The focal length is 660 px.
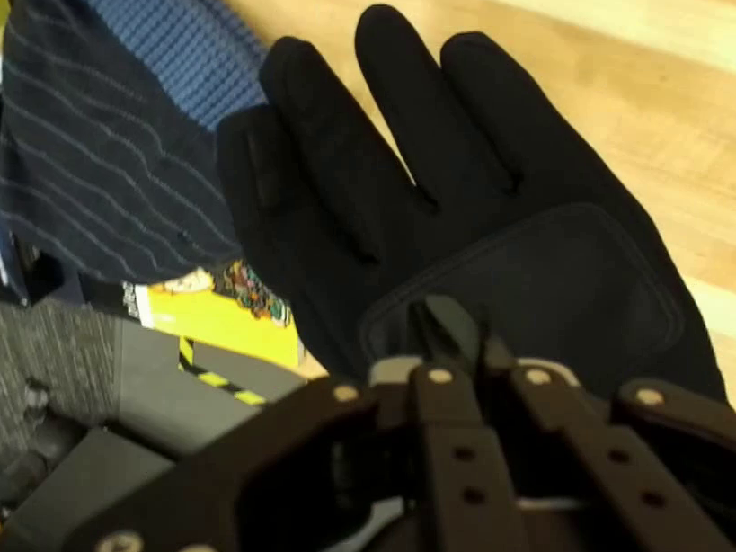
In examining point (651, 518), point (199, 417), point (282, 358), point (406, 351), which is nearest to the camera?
point (651, 518)

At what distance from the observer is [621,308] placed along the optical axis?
6.63 inches

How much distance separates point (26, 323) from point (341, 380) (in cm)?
269.5

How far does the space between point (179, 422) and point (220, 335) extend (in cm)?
209.0

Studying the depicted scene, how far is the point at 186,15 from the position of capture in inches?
13.52

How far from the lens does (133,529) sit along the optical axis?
0.084m

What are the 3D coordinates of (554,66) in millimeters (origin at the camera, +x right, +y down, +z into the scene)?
(94, -106, 339)

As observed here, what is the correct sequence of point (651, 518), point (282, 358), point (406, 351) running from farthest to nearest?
point (282, 358)
point (406, 351)
point (651, 518)

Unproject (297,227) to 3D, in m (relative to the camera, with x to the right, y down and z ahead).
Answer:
(-0.019, -0.013, 0.180)

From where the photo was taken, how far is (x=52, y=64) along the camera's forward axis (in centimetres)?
37.1

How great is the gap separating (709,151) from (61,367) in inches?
103.68

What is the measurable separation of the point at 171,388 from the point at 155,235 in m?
2.048

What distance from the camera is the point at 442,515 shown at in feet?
0.271

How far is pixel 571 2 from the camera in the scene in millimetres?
321

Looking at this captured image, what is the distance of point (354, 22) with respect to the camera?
1.185ft

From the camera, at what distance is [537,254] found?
17.0 cm

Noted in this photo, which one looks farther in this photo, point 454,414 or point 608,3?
point 608,3

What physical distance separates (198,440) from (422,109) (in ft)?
8.157

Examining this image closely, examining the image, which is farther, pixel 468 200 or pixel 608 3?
pixel 608 3

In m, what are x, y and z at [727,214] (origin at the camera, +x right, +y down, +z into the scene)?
(0.184, -0.032, 0.349)

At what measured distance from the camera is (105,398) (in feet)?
8.361

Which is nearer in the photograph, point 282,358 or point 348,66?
point 348,66

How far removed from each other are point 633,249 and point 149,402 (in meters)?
2.502
